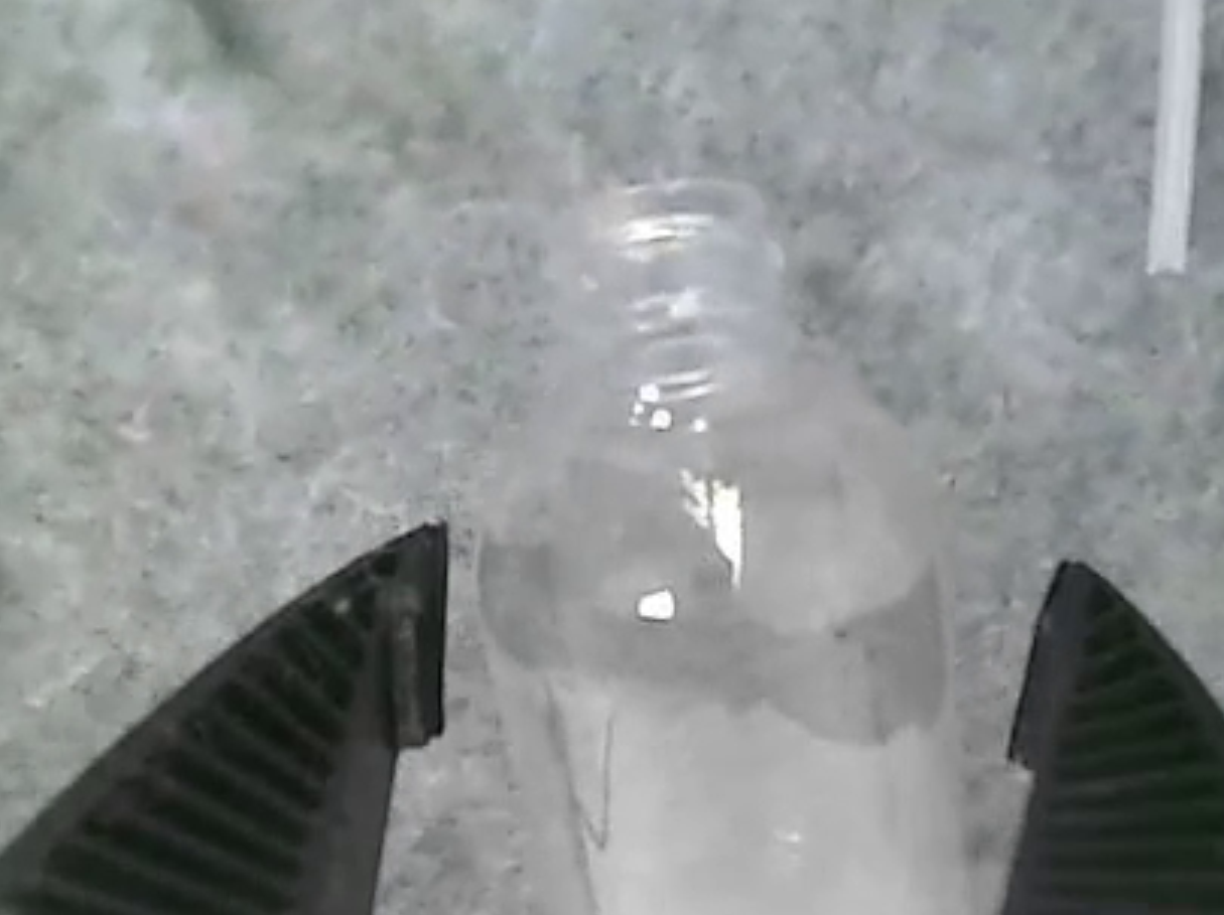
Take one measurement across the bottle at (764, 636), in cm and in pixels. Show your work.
Real size: about 4.9 cm
Edges: (491, 659), (943, 621)
Size in the image = sqrt((943 - 491)^2 + (659 - 621)^2) = 454 px
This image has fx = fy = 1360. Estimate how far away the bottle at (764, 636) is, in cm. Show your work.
Depth = focal length * real size / size in the image = 1360 * 4.9 / 454 = 14.7 cm
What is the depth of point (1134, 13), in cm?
12.7
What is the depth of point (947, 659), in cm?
15.0
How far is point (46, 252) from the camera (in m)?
0.131
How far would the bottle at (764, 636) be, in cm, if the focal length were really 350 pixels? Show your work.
Depth = focal length * real size / size in the image = 350 * 4.9 / 454 = 3.8 cm
